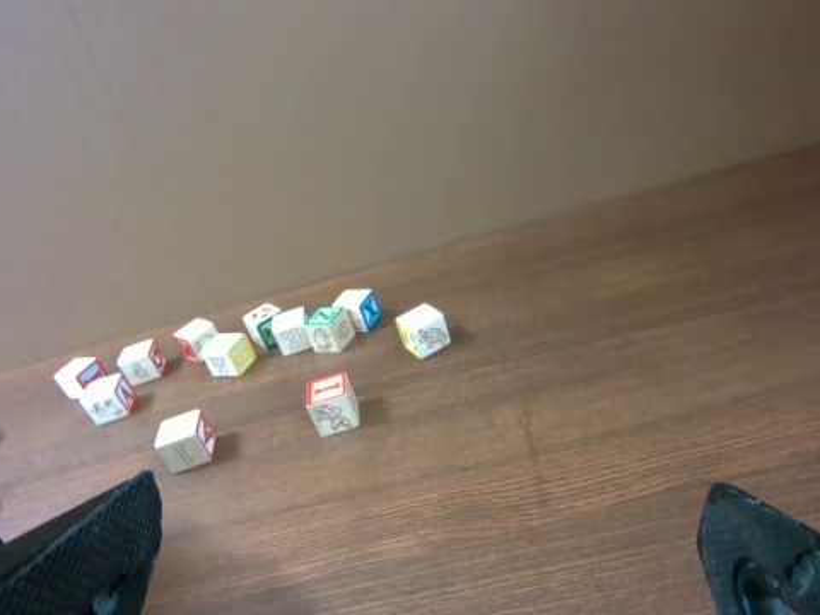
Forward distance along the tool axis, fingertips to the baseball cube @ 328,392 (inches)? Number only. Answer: 10.2
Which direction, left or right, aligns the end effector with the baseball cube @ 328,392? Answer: left
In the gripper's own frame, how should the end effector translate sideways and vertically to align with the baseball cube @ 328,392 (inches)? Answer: left: 2.9, down: 5.8
